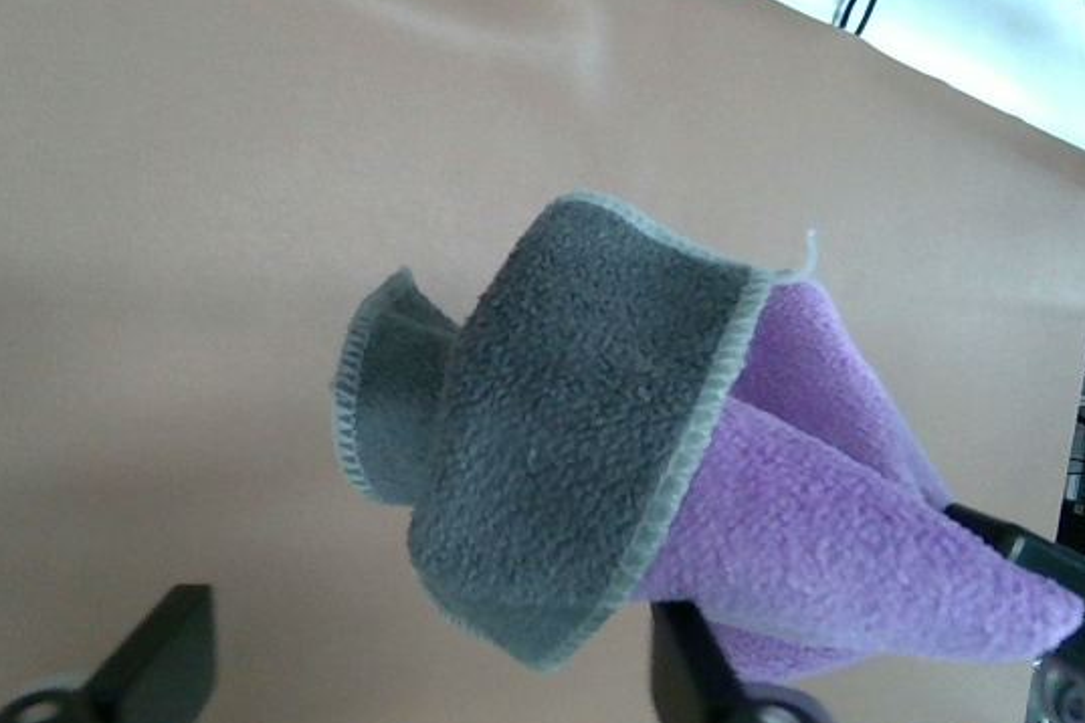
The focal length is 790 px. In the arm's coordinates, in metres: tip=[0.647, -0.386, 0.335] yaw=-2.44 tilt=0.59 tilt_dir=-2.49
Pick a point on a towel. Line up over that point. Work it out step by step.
Towel: pixel (653, 419)
Where the gripper would land: (135, 402)
Gap right in the image ≈ 0.013 m
Gap up in the image ≈ 0.054 m, after correcting for the viewing angle (in raw pixels, the point is below the landing spot)
Image right, in the arm's axes = (cos(yaw), sin(yaw)) = (cos(-2.44), sin(-2.44)) = (-0.764, -0.645)
Image up, in the arm's axes = (-sin(yaw), cos(yaw)) = (0.645, -0.764)
Move = gap right × image right + gap up × image up = 0.013 × (-0.764, -0.645) + 0.054 × (0.645, -0.764) = (0.025, -0.050) m
Target = tip + move = (0.647, -0.386) + (0.025, -0.050) = (0.672, -0.436) m
Distance to move = √(0.025² + (-0.050)²) = 0.056 m
Lined up to begin with (within 0.02 m)? 0.056 ≥ 0.02, so no
